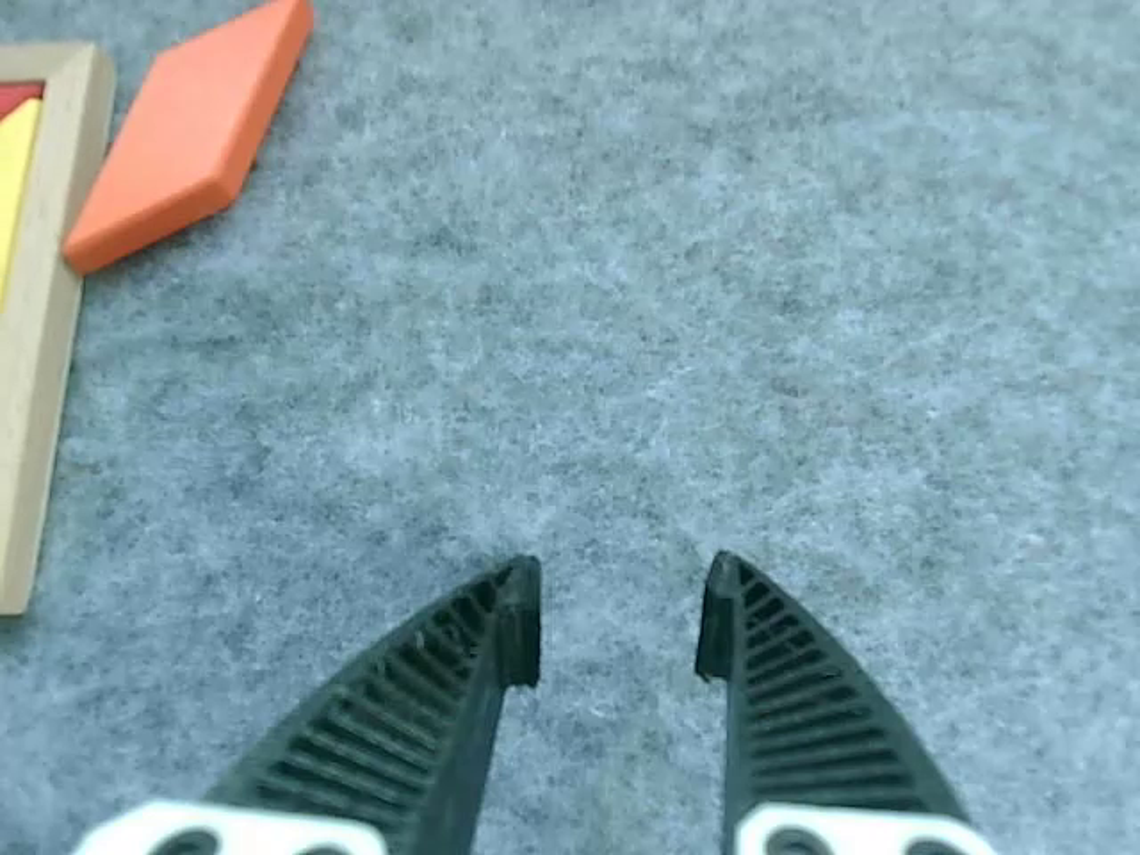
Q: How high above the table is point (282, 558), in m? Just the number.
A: 0.000
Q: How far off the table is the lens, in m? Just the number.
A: 0.148
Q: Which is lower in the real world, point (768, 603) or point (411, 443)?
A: point (411, 443)
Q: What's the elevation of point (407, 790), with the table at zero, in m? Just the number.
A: 0.058
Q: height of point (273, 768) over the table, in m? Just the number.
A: 0.059
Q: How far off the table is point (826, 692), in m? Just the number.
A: 0.049
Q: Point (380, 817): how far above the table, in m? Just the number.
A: 0.062
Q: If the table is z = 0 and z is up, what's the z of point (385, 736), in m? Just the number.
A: 0.054
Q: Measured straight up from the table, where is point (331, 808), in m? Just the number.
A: 0.062
